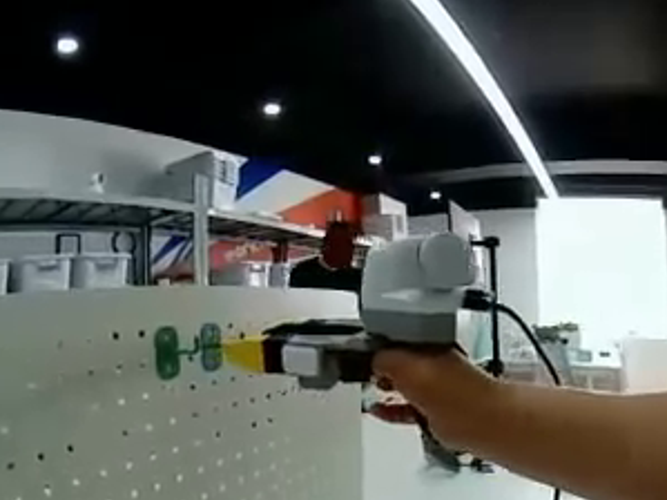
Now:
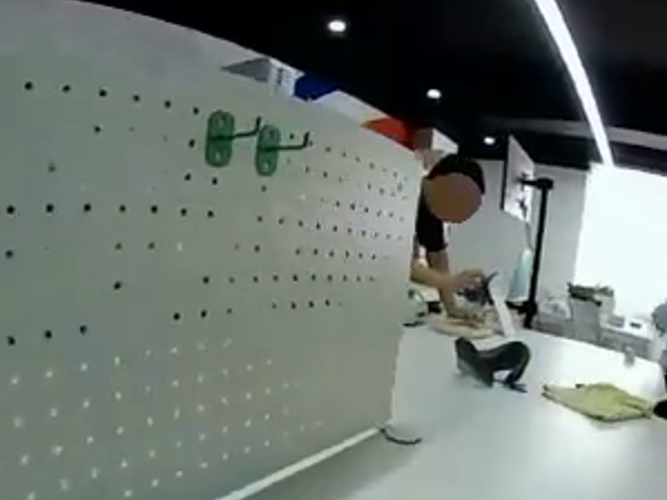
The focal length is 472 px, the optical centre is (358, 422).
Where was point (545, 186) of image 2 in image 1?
[492, 245]
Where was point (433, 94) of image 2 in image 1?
[375, 160]
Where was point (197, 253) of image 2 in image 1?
[168, 458]
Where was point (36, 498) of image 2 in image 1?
out of view
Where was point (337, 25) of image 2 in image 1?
[272, 108]
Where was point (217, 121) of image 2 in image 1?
[162, 337]
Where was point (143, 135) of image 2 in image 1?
[101, 371]
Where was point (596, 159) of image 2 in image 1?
[541, 195]
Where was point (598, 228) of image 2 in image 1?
[555, 262]
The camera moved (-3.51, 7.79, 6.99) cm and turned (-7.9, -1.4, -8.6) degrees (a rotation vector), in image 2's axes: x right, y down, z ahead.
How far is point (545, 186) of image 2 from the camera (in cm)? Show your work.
Match in image 1: (492, 245)
Lens distortion: too large to triangulate
Depth by eye: about 194.0 cm
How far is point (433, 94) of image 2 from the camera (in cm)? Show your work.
Match in image 1: (375, 160)
Lens distortion: too large to triangulate
Depth by eye: about 404.0 cm
